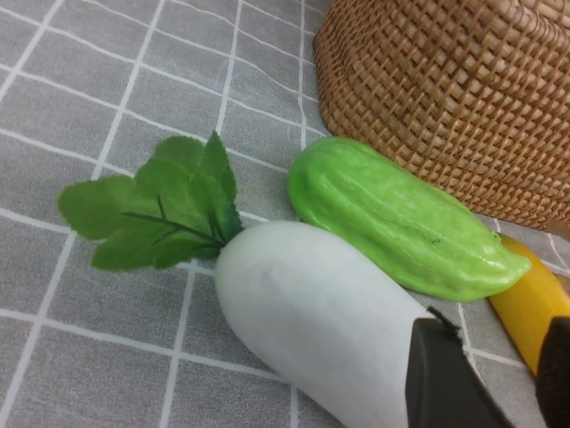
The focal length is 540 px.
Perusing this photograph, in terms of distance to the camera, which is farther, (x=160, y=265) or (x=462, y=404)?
(x=160, y=265)

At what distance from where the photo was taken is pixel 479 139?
1.043ft

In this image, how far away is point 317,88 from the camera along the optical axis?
1.259 feet

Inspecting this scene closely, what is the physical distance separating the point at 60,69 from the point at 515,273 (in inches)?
10.10

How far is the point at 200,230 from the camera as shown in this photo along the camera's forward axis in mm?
212

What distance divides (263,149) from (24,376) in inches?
6.94

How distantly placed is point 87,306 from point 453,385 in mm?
153

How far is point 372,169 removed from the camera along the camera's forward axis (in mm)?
267

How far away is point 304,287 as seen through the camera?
193 millimetres

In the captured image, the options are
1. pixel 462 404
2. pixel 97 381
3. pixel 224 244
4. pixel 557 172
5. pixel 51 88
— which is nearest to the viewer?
pixel 462 404

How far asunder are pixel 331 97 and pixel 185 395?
225mm

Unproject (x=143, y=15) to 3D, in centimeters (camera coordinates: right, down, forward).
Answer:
(-8.7, -12.2, 33.8)

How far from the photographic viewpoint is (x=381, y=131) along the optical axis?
1.082 feet

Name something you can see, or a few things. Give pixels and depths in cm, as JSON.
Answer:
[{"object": "radish", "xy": [313, 315], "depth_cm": 19.0}, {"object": "banana", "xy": [530, 298], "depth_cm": 29.7}, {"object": "gourd", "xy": [402, 220], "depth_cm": 26.3}]

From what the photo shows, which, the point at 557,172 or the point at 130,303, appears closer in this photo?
the point at 130,303

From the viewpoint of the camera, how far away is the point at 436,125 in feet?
1.011

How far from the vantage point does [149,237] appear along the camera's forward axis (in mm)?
206

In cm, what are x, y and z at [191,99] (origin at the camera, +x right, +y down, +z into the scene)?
(-5.3, -6.5, 30.8)
